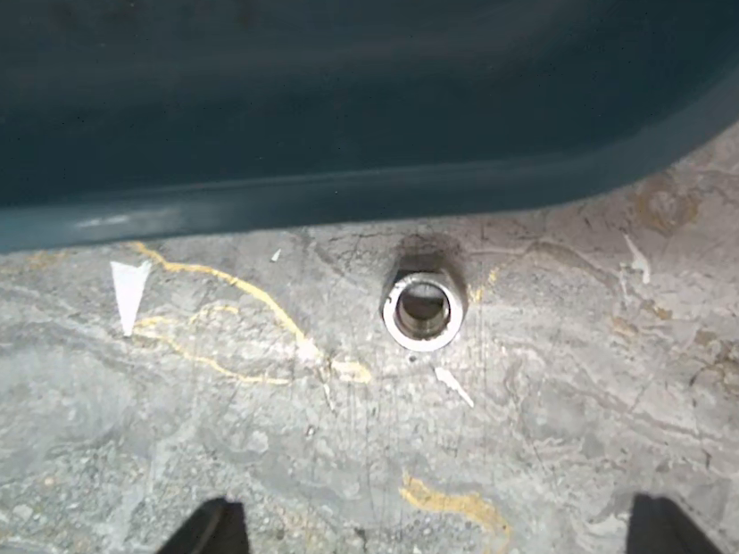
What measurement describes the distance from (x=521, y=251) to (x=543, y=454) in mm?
53

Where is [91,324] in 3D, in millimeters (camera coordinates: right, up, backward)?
(-67, -9, -161)

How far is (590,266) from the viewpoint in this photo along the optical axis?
0.142m

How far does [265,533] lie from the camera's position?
0.582 ft

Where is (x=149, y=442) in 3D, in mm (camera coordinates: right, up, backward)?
(-55, -38, -171)

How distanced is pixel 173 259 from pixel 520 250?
0.084 m

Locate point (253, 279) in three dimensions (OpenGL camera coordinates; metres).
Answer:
(-0.027, 0.001, -0.153)

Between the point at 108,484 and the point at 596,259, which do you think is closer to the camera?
the point at 596,259

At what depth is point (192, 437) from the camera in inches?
6.68

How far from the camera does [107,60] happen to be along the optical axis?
13.3cm

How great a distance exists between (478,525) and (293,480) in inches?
2.01

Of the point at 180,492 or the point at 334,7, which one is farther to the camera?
the point at 180,492

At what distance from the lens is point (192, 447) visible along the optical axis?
0.170 meters

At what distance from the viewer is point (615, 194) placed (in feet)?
0.445

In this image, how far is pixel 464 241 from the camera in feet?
0.470

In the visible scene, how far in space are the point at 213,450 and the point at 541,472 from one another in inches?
3.38

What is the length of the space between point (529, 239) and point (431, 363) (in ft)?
0.127

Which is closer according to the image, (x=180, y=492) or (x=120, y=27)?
(x=120, y=27)

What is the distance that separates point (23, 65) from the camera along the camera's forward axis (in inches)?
5.34

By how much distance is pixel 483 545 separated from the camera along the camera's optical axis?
172 mm

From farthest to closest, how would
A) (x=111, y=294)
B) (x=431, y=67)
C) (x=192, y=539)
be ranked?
1. (x=111, y=294)
2. (x=431, y=67)
3. (x=192, y=539)

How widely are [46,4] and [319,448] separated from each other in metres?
0.116

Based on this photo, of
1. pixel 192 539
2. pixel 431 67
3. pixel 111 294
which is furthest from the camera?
pixel 111 294
